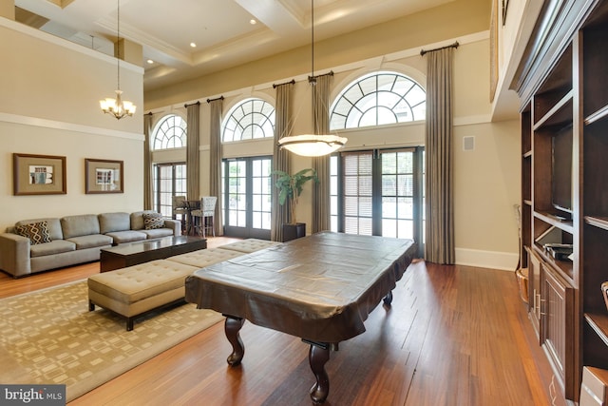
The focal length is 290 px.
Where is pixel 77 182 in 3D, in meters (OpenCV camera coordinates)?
(-4.73, -0.44, 5.99)

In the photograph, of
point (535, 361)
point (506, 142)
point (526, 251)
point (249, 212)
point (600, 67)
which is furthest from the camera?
point (249, 212)

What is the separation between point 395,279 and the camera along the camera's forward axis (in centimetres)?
245

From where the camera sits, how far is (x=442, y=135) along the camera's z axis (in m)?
5.13

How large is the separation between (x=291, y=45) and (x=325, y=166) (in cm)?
306

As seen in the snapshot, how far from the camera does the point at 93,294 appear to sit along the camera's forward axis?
3.06m

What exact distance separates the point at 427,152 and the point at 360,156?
131 centimetres

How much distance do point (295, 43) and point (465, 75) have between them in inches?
147

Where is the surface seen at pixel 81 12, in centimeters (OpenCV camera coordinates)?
(-431, -368, 555)

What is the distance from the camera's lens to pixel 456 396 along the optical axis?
6.21ft

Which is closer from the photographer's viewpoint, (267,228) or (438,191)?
(438,191)

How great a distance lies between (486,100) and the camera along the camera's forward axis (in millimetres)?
4891

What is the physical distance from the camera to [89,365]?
7.18 ft

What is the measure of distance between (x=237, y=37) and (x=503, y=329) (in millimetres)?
7628

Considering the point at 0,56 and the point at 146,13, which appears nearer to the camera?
the point at 0,56

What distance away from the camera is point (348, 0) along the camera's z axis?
5.49 meters

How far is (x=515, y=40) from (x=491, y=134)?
2.97 m

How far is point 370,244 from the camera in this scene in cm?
314

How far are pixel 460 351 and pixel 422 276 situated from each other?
212 centimetres

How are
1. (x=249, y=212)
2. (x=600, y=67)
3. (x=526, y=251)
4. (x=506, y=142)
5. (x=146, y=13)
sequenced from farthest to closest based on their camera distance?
(x=249, y=212) > (x=146, y=13) > (x=506, y=142) > (x=526, y=251) > (x=600, y=67)

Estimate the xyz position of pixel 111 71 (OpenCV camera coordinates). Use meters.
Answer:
(-4.36, -2.97, 6.50)

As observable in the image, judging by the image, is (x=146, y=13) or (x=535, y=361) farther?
(x=146, y=13)

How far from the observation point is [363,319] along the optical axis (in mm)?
1648
